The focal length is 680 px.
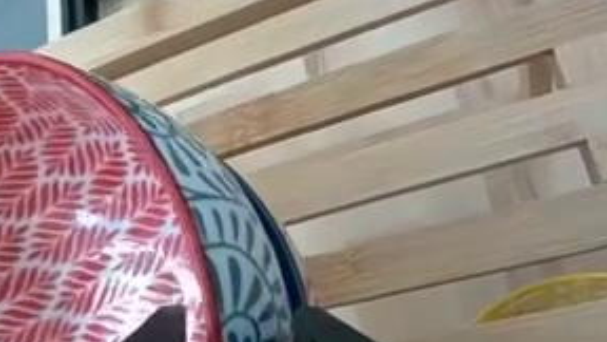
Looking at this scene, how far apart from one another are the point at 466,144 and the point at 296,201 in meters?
0.05

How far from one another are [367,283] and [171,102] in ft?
0.28

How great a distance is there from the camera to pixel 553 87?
18.4 cm

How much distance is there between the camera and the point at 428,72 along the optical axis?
194 millimetres

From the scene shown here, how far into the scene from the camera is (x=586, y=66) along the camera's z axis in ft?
0.60

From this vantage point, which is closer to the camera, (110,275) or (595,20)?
(110,275)

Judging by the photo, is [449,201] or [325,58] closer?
[449,201]

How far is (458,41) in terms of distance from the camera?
19.5 cm

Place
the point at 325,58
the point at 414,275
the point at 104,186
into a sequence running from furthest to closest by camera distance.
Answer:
the point at 325,58 > the point at 414,275 > the point at 104,186

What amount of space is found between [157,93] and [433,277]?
104 mm

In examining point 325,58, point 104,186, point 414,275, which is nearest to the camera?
point 104,186

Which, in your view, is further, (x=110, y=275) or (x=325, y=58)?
(x=325, y=58)

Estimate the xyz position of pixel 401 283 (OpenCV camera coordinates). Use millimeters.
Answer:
(24, 28, 176)

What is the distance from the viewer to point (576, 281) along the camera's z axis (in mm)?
165

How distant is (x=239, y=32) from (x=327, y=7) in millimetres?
28

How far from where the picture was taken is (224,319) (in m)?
0.10

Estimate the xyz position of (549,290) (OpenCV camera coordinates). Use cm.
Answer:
(5.5, 2.8, 16.6)

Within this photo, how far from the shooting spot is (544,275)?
0.17 meters

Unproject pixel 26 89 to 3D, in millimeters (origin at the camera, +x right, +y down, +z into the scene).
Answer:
(-58, -17, 138)

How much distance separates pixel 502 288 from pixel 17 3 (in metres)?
1.78

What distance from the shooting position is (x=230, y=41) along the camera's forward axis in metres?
0.22

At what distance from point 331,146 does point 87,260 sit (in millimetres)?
75

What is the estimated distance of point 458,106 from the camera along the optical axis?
7.43 inches
